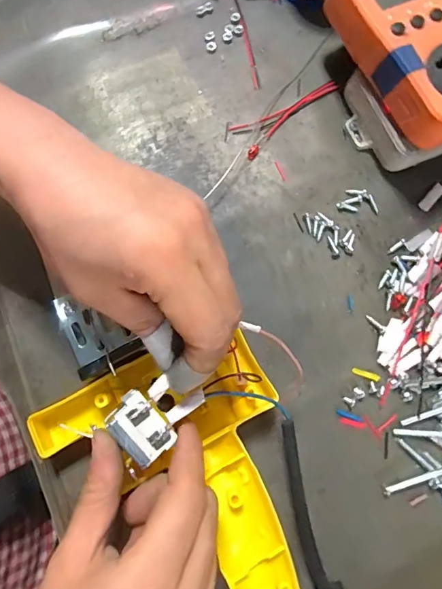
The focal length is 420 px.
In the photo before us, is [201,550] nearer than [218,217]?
Yes

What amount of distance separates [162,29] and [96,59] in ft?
0.18

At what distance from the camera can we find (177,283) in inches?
6.36

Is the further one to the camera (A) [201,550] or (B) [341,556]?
(B) [341,556]

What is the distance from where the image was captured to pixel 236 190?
282 millimetres

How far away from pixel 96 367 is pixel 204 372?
0.07m

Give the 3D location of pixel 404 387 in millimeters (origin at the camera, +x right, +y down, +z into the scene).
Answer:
(111, 55, 266)

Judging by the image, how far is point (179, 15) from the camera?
0.970ft

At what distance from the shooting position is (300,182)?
0.28 meters

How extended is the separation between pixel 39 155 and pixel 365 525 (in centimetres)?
26.1

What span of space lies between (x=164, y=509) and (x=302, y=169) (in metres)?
0.22

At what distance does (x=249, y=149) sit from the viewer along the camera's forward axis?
0.933ft

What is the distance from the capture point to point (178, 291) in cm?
16.3

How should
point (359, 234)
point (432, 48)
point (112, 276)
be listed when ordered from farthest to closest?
point (359, 234)
point (432, 48)
point (112, 276)

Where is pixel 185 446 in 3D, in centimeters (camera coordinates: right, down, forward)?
(-1.7, 6.9, 20.2)

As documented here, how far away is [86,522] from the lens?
19.0 centimetres

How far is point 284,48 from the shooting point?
30.0cm

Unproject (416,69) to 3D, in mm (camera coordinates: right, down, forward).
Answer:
(113, -131, 230)

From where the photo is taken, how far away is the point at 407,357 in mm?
270

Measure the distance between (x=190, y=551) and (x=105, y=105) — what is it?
0.26 metres

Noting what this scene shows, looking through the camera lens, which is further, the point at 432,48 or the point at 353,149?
the point at 353,149

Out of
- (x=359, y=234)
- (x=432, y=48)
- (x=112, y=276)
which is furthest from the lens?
(x=359, y=234)
